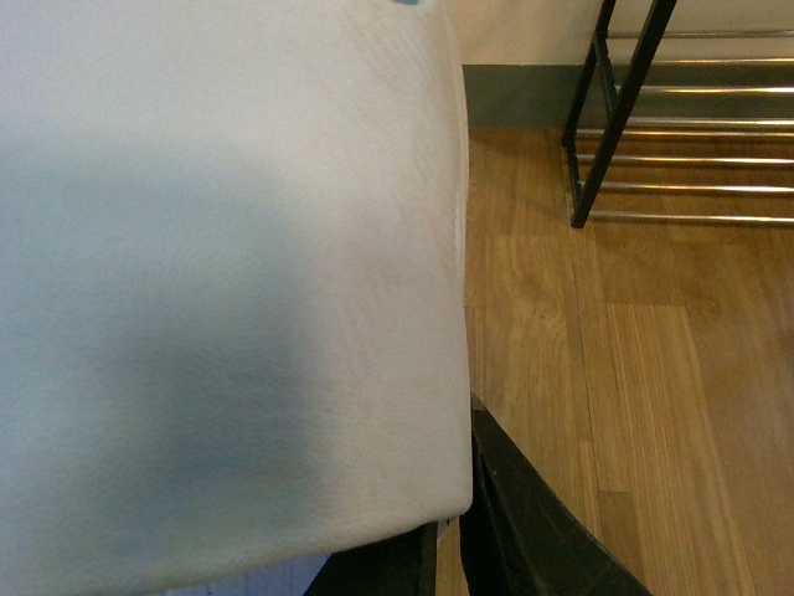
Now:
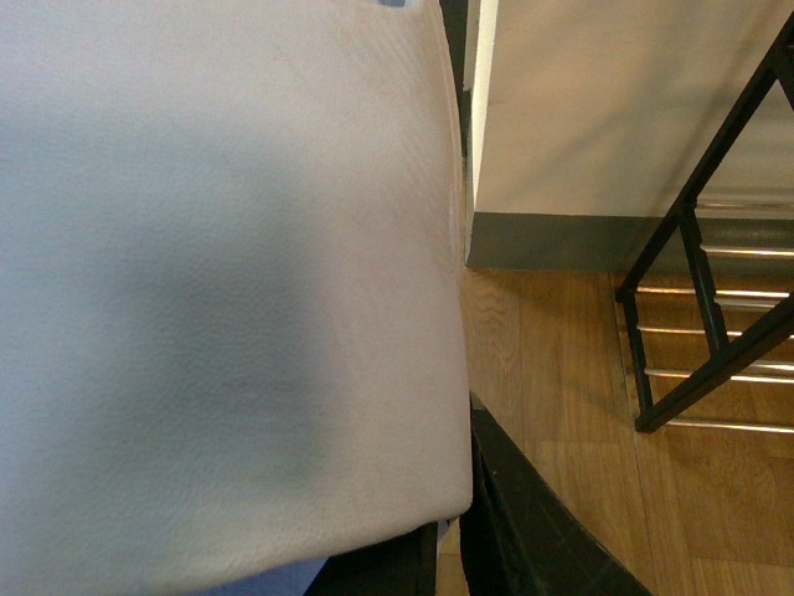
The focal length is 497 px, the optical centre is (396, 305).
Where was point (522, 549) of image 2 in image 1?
on the gripper
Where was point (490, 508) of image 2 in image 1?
on the gripper
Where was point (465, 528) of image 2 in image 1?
on the gripper
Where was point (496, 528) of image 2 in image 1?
on the gripper
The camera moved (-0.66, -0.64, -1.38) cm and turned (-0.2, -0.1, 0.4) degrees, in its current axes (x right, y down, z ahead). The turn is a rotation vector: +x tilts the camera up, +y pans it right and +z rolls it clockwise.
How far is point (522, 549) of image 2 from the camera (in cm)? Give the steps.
Match in image 1: it moves with the camera, so can't triangulate
Depth by eye ≈ 6.2 cm
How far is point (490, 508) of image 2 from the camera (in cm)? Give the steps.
Match in image 1: it moves with the camera, so can't triangulate
Depth by eye ≈ 6.9 cm
